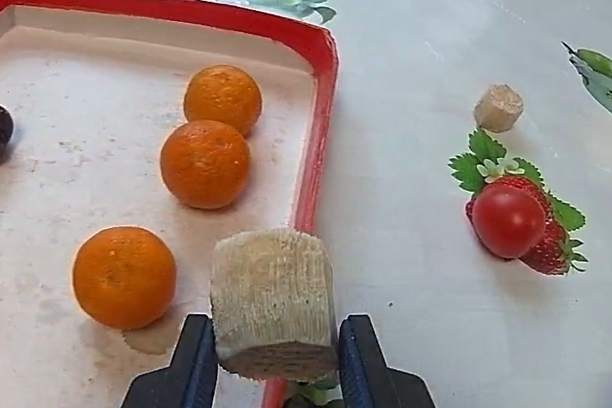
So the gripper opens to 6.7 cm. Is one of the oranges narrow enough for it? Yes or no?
Yes.

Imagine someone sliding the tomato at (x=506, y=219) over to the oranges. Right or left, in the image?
Left.

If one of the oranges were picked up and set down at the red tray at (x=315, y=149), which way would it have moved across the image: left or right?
Right.

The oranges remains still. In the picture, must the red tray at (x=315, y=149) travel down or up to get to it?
Down.

